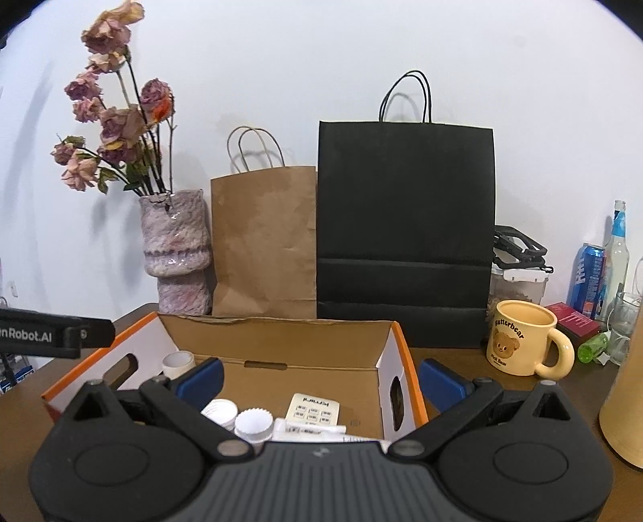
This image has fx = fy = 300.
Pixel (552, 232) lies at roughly 44.1 centimetres from the camera.
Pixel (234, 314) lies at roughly 51.9 centimetres from the camera.
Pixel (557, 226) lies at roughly 43.5 centimetres from the camera.
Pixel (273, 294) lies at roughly 49.1 centimetres from the camera.
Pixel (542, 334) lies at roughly 30.4 centimetres from the camera.
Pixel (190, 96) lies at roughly 48.6 centimetres from the camera.
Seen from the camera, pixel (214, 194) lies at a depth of 51.1 centimetres.
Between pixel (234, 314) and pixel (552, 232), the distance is 62.2 centimetres.
